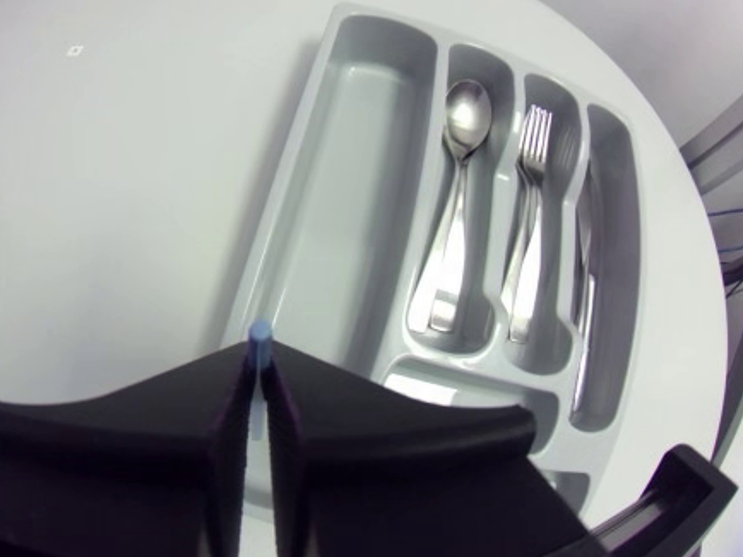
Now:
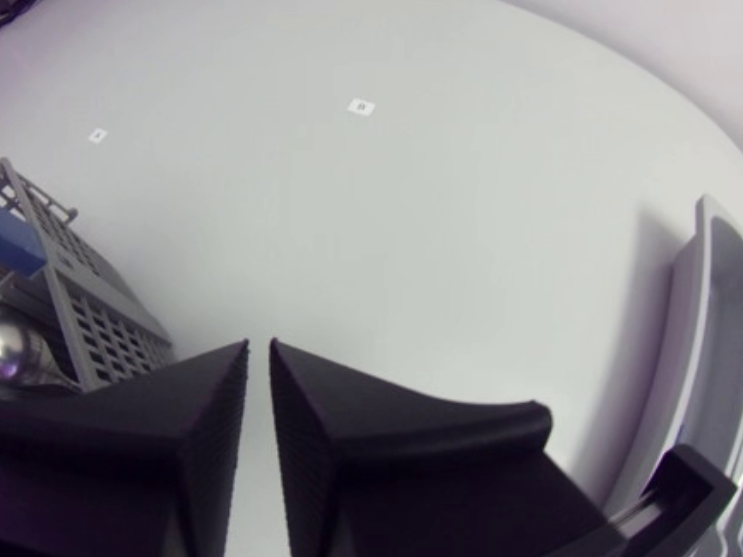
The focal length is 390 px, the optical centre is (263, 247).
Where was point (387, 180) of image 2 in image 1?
[83, 90]
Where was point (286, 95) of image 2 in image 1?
[32, 59]
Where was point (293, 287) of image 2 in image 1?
[29, 172]
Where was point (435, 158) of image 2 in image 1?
[116, 64]
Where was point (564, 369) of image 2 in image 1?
[208, 168]
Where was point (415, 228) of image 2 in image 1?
[96, 113]
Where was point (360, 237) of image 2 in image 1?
[64, 130]
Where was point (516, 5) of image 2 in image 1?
out of view
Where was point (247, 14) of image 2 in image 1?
[18, 9]
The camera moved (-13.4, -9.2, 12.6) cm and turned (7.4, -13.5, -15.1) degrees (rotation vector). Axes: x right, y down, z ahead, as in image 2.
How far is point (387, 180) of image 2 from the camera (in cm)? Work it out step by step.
Same point in image 1: (83, 90)
Lens distortion: too large to triangulate
Estimated depth ≈ 24.5 cm
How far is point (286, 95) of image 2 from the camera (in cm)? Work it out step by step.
Same point in image 1: (32, 59)
Lens distortion: too large to triangulate
Estimated depth ≈ 30.0 cm
